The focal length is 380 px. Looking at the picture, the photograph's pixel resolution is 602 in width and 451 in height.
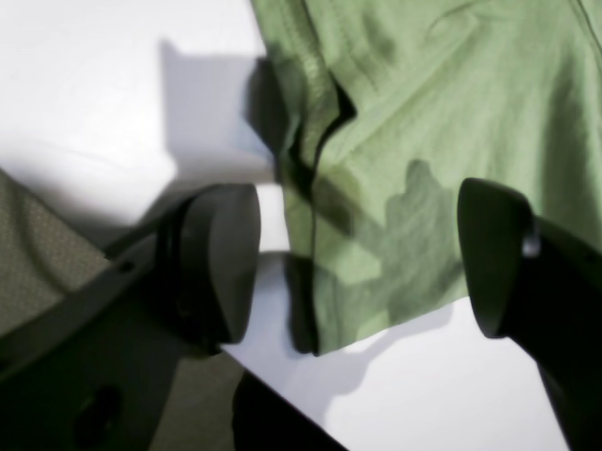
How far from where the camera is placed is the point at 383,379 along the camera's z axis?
172mm

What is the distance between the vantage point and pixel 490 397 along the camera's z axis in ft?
0.660

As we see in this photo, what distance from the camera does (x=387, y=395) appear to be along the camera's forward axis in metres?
0.178

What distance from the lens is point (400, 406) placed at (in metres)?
0.185

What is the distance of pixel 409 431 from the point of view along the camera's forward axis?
19.6 cm

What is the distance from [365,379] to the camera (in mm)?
169

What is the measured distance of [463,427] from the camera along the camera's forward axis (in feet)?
0.684
